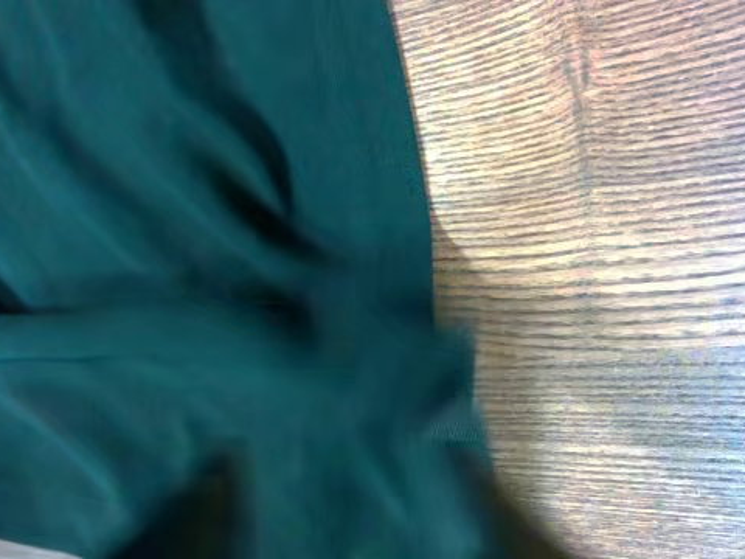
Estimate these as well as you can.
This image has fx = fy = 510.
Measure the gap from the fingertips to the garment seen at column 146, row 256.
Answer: 0.133 metres
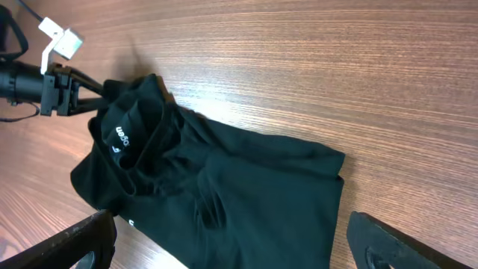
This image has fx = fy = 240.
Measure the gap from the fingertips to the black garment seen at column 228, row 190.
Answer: 0.176 metres
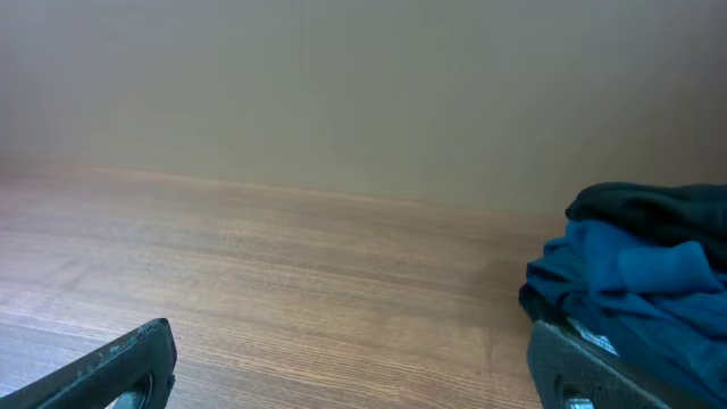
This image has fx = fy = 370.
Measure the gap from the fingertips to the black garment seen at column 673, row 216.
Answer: 0.314 metres
